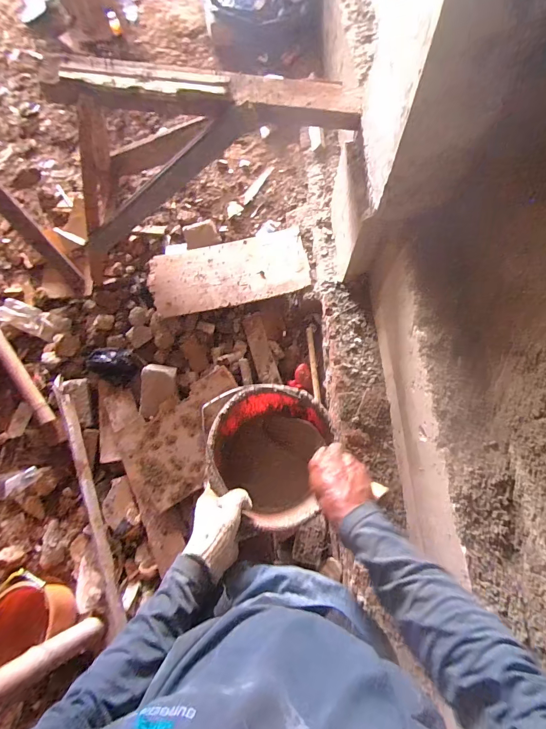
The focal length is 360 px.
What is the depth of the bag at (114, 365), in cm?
149.8
